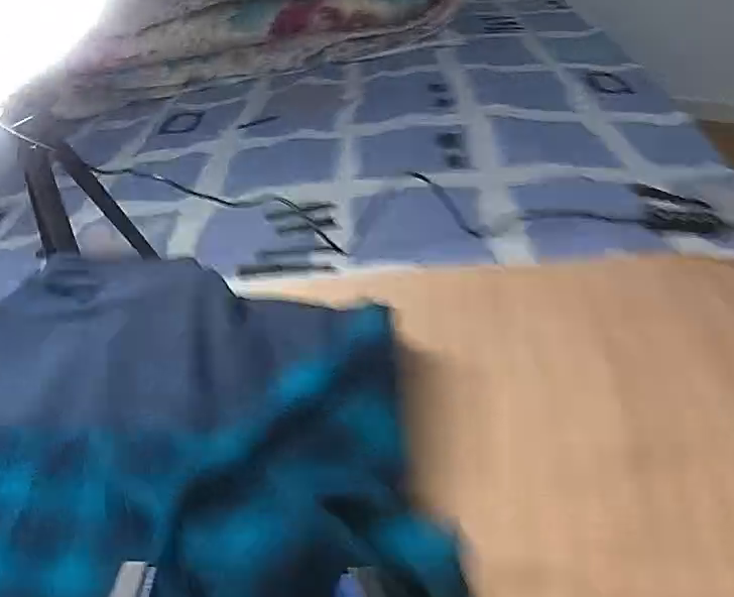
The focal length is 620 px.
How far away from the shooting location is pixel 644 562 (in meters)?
0.225

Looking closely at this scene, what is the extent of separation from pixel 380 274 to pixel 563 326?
0.119m

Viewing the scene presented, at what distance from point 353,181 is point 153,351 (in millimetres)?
238

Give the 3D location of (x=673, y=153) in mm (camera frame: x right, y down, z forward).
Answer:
(277, -137, 501)

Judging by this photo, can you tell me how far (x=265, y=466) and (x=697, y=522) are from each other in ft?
0.654

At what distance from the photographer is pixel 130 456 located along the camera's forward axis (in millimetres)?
304

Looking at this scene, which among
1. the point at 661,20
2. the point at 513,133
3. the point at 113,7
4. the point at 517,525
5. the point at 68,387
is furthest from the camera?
the point at 661,20

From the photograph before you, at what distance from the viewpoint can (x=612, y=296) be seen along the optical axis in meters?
0.346

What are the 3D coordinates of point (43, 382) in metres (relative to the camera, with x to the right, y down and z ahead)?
(-0.202, 0.049, 0.351)

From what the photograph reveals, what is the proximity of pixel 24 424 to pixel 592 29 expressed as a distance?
2.745 ft

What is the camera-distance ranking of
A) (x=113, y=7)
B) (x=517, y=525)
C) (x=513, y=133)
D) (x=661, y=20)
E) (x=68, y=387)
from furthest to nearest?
(x=661, y=20)
(x=113, y=7)
(x=513, y=133)
(x=68, y=387)
(x=517, y=525)

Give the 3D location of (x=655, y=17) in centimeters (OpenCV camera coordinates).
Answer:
(68.0, -65.1, 120.6)

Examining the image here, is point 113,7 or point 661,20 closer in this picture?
point 113,7

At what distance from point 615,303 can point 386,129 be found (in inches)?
12.44

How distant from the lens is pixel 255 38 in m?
0.806

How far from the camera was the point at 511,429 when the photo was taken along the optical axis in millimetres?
288

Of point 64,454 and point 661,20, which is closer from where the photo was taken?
point 64,454

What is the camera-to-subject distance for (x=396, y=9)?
31.62 inches

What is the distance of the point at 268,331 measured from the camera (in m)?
0.364

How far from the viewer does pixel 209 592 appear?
224 mm

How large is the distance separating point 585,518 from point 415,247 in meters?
0.238

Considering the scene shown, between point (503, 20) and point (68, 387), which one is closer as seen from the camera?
point (68, 387)

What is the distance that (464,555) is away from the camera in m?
0.243
